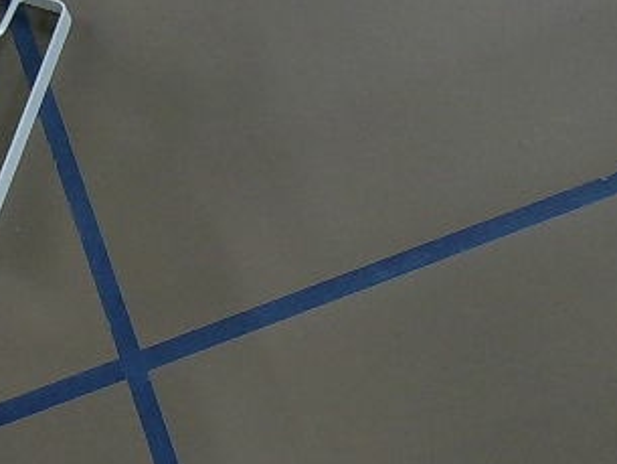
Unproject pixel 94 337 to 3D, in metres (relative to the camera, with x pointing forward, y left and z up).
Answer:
(0.427, 0.098, -0.048)

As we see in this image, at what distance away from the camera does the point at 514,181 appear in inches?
17.58

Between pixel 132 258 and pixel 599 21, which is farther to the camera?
pixel 599 21

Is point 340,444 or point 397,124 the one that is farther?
point 397,124

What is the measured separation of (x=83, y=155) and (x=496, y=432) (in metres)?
0.228

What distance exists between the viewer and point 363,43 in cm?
45.8

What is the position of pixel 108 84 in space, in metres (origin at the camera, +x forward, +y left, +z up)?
(0.451, 0.097, 0.072)

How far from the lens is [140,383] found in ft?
1.389

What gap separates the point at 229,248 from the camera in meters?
0.436

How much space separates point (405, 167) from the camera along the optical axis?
447 mm

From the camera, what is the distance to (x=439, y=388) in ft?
1.399

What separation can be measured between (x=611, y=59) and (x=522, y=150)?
0.064 metres

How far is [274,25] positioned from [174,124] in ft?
0.228

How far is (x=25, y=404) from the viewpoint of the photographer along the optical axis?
0.420 m

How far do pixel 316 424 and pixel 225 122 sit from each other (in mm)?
147

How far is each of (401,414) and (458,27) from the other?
187mm

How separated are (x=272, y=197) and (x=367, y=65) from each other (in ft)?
0.262

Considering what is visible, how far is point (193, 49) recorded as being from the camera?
17.93 inches

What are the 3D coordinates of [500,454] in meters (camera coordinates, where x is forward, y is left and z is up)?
(0.421, -0.084, -0.098)

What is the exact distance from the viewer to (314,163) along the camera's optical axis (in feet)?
1.462

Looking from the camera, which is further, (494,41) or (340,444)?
(494,41)
